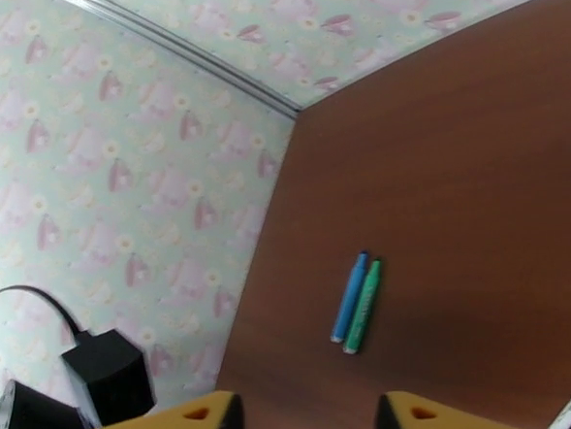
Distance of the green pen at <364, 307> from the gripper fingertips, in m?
about 0.398 meters
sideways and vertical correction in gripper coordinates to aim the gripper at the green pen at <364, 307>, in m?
0.051 meters to the right; 0.247 meters down
